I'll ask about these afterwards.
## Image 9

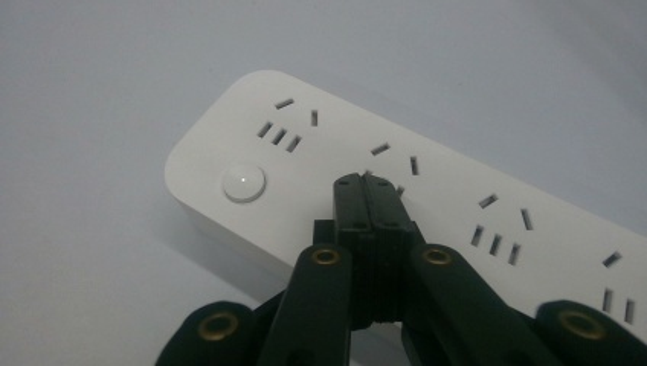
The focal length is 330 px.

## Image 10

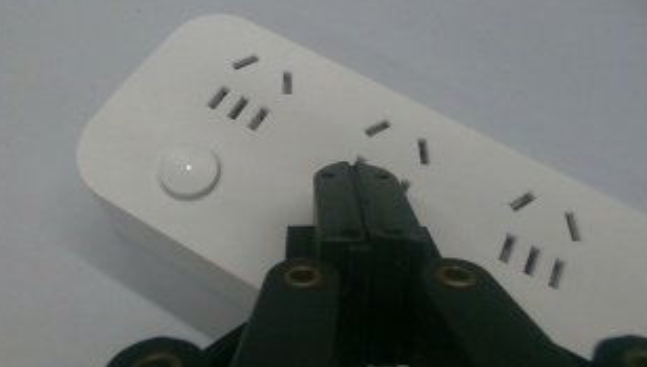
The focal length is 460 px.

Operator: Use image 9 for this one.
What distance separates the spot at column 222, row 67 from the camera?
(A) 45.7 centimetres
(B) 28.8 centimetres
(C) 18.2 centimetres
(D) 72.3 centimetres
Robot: (C)
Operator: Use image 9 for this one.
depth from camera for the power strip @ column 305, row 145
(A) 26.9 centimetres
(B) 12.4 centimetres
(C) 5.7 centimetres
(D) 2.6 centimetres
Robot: (B)
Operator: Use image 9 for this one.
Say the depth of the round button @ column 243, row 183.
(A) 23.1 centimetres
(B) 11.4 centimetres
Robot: (B)
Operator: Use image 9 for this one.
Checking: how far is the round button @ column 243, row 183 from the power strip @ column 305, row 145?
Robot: 2.7 centimetres
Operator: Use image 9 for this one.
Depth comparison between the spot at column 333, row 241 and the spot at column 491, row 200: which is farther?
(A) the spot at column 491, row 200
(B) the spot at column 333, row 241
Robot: (A)
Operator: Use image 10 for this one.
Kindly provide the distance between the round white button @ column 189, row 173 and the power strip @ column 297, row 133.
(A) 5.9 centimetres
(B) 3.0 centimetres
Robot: (B)
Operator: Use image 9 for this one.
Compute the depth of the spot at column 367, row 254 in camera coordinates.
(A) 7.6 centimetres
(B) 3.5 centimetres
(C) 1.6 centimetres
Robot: (A)
